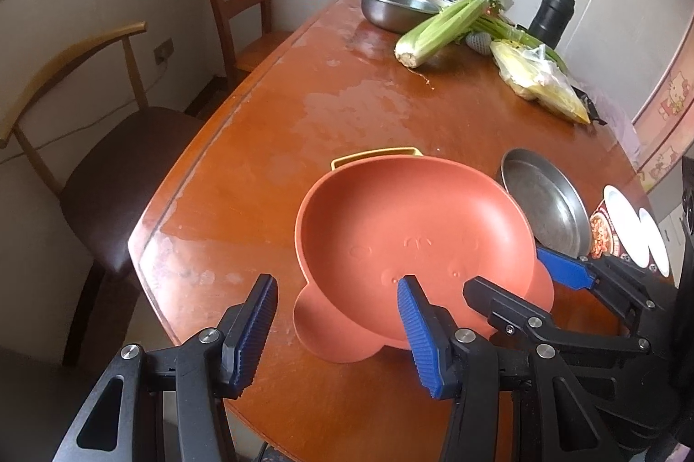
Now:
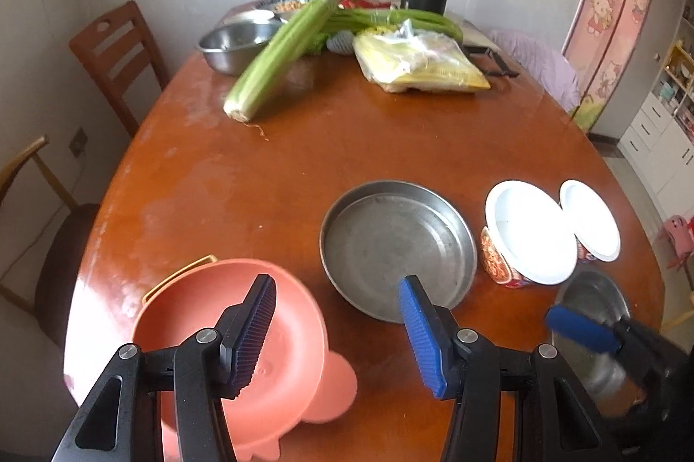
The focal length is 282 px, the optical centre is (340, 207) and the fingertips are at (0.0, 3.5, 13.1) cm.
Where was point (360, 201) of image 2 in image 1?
[516, 162]
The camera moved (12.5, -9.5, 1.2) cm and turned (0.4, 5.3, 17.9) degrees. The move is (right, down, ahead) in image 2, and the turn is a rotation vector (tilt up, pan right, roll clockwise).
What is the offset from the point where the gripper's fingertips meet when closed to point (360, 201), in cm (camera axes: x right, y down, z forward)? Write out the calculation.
In image 1: (516, 162)
Lens distortion: too large to triangulate
Depth by eye ≈ 27.0 cm
Right of the camera = (x − centre x) × depth / focal length = (360 − 340) × 27.0 / 282 = 1.9 cm
Down from the camera = (y − centre y) × depth / focal length = (201 − 207) × 27.0 / 282 = -0.6 cm
Offset = (right, down, depth) − fingertips = (1.9, -0.6, 27.0) − (0.0, 3.5, 13.1) = (1.9, -4.1, 13.9) cm
Between the fingers? no
